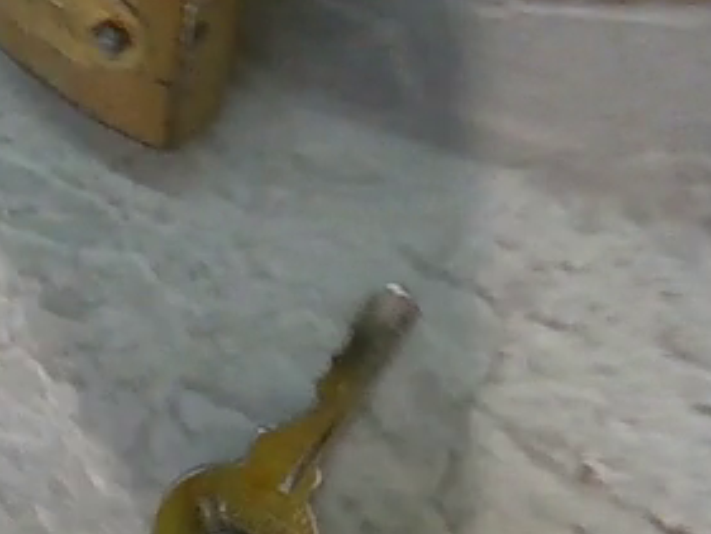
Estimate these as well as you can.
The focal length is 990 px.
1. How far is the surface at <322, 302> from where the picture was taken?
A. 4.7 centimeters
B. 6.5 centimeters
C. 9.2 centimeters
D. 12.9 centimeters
C
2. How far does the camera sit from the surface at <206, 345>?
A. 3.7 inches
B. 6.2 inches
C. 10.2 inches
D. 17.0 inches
A
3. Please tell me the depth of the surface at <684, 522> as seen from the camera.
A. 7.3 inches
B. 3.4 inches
B
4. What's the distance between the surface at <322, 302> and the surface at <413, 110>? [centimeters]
1.9 centimeters.
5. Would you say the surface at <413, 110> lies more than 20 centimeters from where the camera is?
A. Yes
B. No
B
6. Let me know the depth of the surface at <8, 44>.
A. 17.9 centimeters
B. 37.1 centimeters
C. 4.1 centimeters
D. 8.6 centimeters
D
